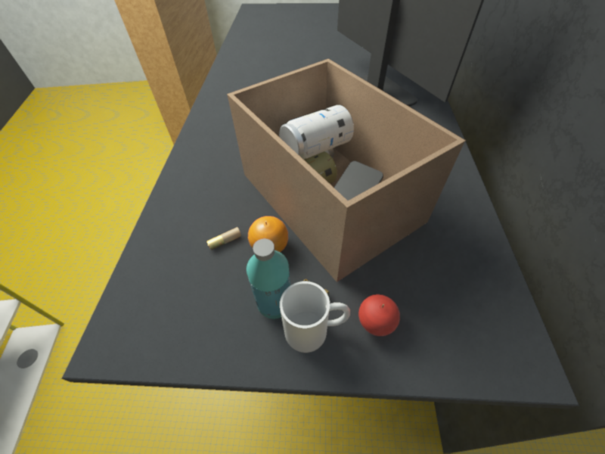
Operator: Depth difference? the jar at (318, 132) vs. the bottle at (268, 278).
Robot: 19.3 cm farther.
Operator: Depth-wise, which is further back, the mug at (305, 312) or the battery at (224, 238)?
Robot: The battery is deeper.
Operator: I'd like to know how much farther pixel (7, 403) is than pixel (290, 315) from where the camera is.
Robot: 78.0 cm more distance.
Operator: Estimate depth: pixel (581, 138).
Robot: Roughly 61.6 cm.
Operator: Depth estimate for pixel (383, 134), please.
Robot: Somewhere near 68.7 cm.
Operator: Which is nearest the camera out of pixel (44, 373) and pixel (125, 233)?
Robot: The nearer one is pixel (44, 373).
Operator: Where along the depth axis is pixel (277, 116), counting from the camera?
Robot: Roughly 74.5 cm.
